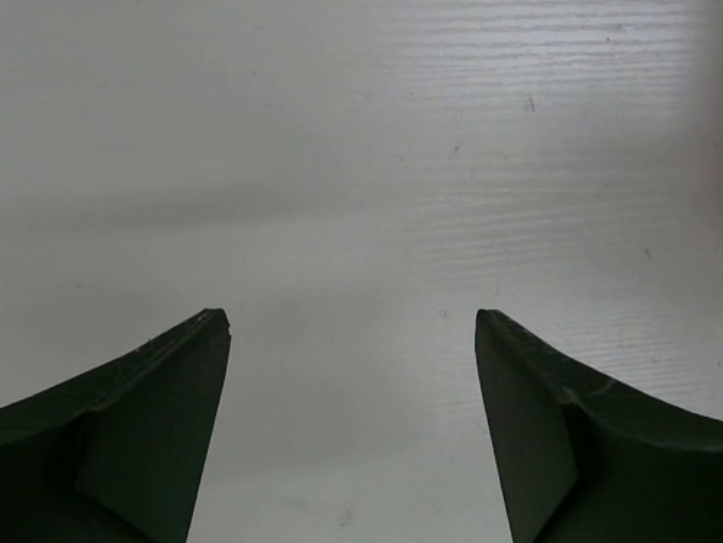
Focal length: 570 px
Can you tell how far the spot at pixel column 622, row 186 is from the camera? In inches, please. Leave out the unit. 9.1
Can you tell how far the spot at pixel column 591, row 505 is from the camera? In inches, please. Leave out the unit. 2.8
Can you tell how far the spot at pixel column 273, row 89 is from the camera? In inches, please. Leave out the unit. 8.7
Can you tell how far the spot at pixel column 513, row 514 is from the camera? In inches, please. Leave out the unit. 4.4
